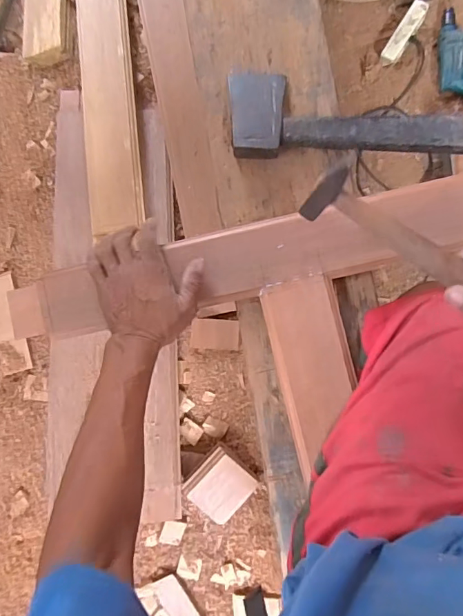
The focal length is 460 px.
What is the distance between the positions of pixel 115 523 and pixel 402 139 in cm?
51.2

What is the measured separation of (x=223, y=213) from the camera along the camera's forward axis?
0.60 m

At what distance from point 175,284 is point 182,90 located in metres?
0.39

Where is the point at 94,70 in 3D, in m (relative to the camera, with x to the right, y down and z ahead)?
(-0.233, -0.404, 0.743)

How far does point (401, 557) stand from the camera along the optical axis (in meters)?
0.38

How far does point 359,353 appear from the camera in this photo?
58.6 centimetres

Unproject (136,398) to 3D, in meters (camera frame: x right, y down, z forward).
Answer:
(-0.097, 0.091, 0.479)

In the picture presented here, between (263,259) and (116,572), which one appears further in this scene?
(263,259)

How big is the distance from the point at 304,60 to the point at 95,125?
358 millimetres

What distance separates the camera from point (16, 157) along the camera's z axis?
2.586ft

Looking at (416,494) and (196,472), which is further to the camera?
(196,472)

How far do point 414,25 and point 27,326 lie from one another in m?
1.13

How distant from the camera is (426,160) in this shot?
115.9cm

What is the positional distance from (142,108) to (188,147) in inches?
4.89

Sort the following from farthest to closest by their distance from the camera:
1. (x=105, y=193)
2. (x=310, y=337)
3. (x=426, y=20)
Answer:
(x=426, y=20) > (x=105, y=193) > (x=310, y=337)

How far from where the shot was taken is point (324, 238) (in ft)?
1.81

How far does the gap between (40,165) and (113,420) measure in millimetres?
540

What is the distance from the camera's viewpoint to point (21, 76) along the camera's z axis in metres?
0.81

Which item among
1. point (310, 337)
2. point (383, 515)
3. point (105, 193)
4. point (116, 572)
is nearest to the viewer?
point (116, 572)

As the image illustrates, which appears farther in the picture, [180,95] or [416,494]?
[180,95]

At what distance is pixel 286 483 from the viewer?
605 mm

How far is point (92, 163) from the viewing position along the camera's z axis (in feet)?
2.40

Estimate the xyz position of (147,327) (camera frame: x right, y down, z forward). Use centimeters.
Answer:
(-9.6, 2.1, 52.4)
